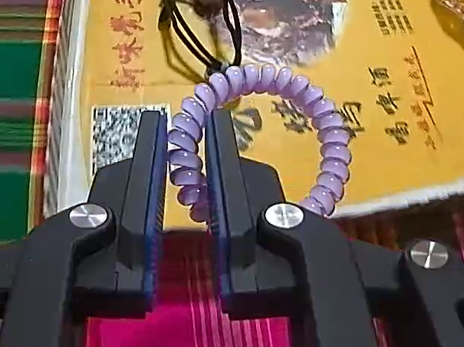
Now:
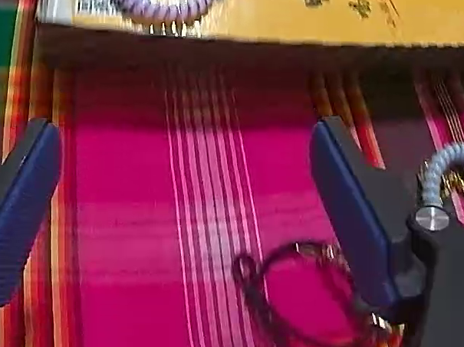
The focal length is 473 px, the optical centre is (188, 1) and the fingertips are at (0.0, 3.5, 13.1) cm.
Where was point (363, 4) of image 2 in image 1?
[400, 128]
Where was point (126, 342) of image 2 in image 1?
out of view
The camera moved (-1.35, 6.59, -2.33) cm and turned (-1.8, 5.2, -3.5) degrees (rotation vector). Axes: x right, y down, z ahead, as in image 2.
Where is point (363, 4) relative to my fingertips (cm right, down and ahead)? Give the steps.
In image 1: (400, 128)
Lens distortion: too large to triangulate
Estimated depth ≈ 26.7 cm
Right of the camera ≈ 10.4 cm
Down from the camera ≈ 0.2 cm
Offset = (right, down, depth) - fingertips = (10.4, 0.2, 26.7) - (0.0, 3.5, 13.1) = (10.4, -3.3, 13.6) cm
Would the fingertips close on that exact spot? no
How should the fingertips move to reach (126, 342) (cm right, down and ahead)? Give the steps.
In image 1: out of view, so can't triangulate
Estimated depth ≈ 13.5 cm
Right of the camera ≈ -2.2 cm
Down from the camera ≈ 12.2 cm
Offset = (right, down, depth) - fingertips = (-2.2, 12.2, 13.5) - (0.0, 3.5, 13.1) = (-2.2, 8.7, 0.4) cm
Would the fingertips close on that exact spot? no
